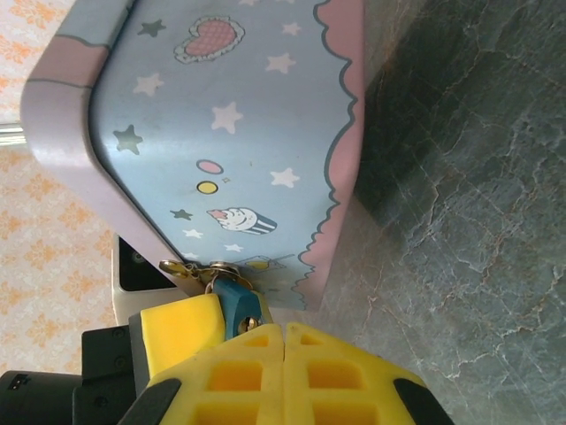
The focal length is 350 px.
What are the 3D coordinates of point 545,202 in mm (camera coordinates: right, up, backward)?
(82, 2, -108)

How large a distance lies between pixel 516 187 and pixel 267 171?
0.300 ft

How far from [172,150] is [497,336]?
138 mm

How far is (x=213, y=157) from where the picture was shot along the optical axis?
77 mm

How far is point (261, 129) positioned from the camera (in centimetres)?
7.3

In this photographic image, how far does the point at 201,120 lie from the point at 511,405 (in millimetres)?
154

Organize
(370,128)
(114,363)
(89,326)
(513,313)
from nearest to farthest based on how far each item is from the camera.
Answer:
(513,313) → (114,363) → (370,128) → (89,326)

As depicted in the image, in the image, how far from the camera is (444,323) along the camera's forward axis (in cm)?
16.4

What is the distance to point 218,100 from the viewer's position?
0.243 ft

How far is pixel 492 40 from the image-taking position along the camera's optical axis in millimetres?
118

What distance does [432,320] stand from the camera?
0.172m

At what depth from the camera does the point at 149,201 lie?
0.310ft

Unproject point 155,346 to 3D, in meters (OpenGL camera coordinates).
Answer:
(-0.048, -0.050, -0.126)

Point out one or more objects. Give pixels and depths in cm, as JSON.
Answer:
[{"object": "padlock", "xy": [232, 305], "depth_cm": 12.4}, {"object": "tin", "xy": [221, 133], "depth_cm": 7.4}]

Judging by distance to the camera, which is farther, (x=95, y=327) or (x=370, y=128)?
(x=95, y=327)

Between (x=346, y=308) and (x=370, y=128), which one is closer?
(x=370, y=128)

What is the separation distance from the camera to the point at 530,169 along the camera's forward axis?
112 mm

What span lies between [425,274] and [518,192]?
2.65 inches
